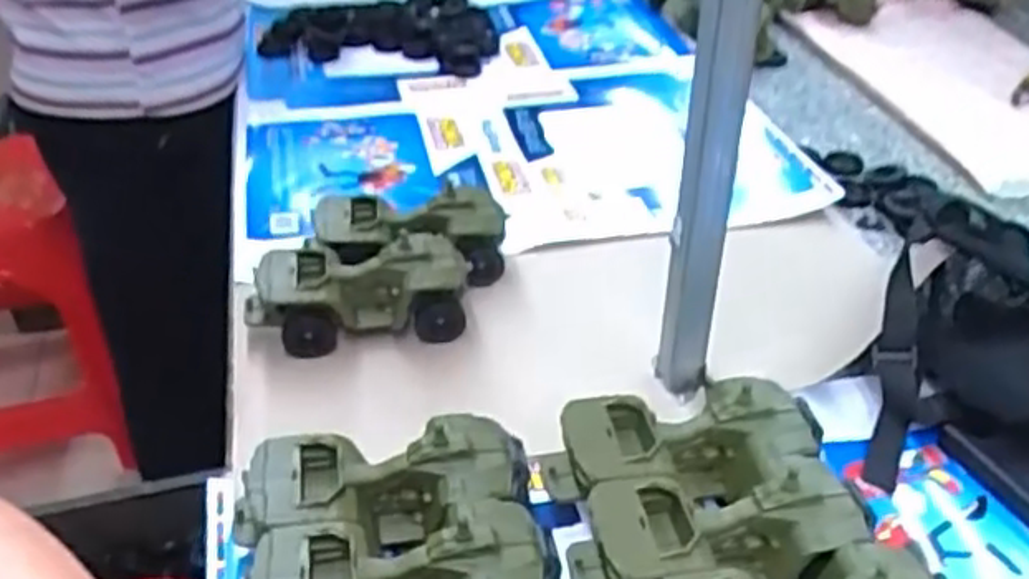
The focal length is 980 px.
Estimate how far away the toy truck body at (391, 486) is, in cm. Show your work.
Edge pixels: (234, 510), (529, 471)
Actual size ≈ 20.3 cm
Apparent size = √((529 − 234)² + (510 − 471)²) = 298 px
Depth = focal length × actual size / apparent size = 980 × 20.3 / 298 = 66.8 cm
